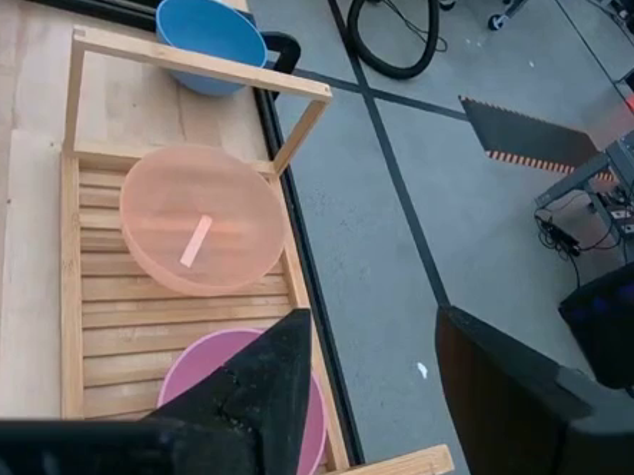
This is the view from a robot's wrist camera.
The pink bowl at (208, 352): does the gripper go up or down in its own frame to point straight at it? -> Down
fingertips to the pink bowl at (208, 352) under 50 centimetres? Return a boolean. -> True
